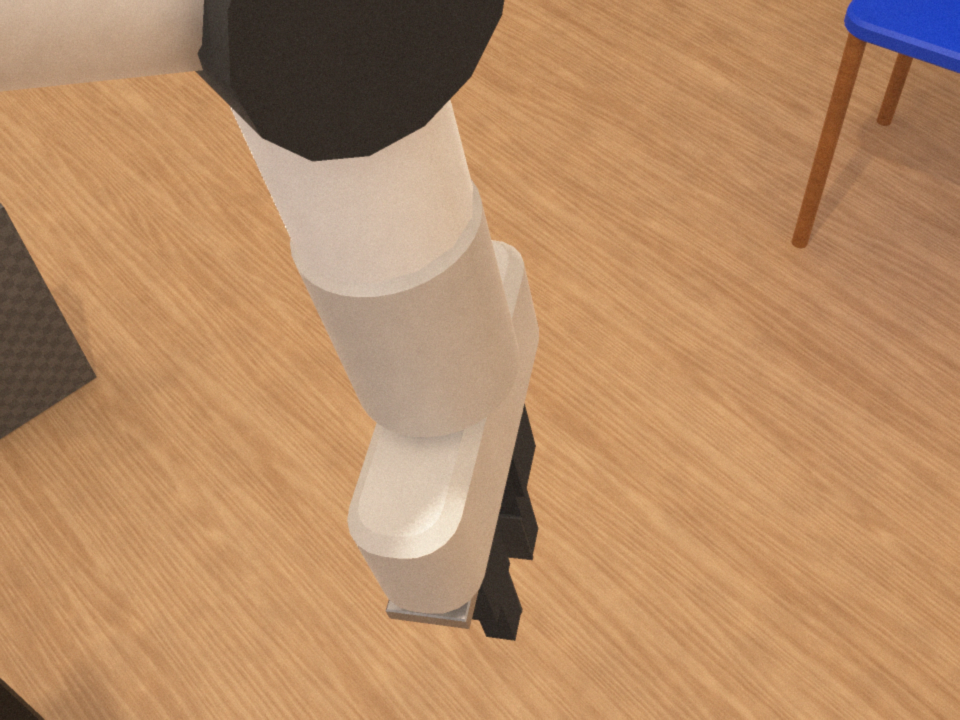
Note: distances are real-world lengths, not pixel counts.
The spot at (521, 585) and the spot at (813, 714): distance? Tell me briefly.
Close to 0.41 m.

the depth at the spot at (813, 714)? Answer in a sentence.
I'd estimate 1.37 m.

The spot at (521, 585) and the spot at (414, 34): which of them is farther from the lens? Answer in a sentence.
The spot at (521, 585), it's more distant.

Checking: how far is the spot at (703, 104) from my camera right now? Tell me briefly.
About 2.10 m.

How far off is the spot at (869, 646) from whoever took this picture? Tell me briefly.
Somewhere near 1.42 m.

